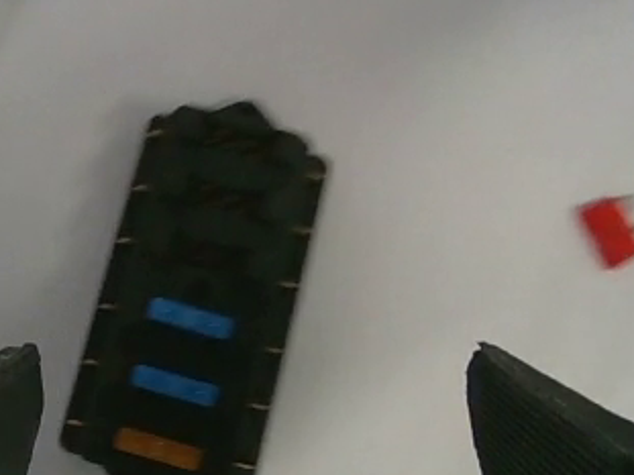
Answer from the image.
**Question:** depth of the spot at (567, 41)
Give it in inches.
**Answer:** 9.8 in, roughly.

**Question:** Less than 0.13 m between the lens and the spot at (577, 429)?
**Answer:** Yes.

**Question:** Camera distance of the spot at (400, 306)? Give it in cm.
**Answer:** Around 22.6 cm.

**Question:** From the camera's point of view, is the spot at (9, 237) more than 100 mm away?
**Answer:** Yes.

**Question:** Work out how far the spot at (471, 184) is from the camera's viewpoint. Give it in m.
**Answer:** 0.236 m from the camera.

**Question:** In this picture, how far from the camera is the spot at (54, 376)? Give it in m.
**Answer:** I'd say 0.208 m.

